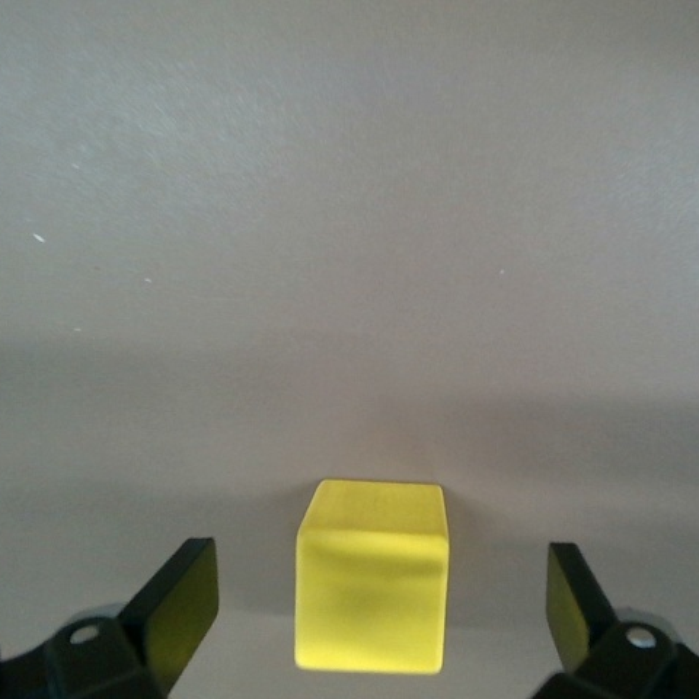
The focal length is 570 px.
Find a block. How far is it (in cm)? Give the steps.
Pixel: (373, 542)
Opposite edges: (367, 670), (375, 482)
Size in the image = √((375 - 367)² + (670 - 482)²) = 188 px
Real size ≈ 6.5 cm
Distance = focal length · real size / size in the image = 570 · 6.5 / 188 = 19.7 cm
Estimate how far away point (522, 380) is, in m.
0.22
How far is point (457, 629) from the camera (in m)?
0.24
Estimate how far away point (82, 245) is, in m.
0.21
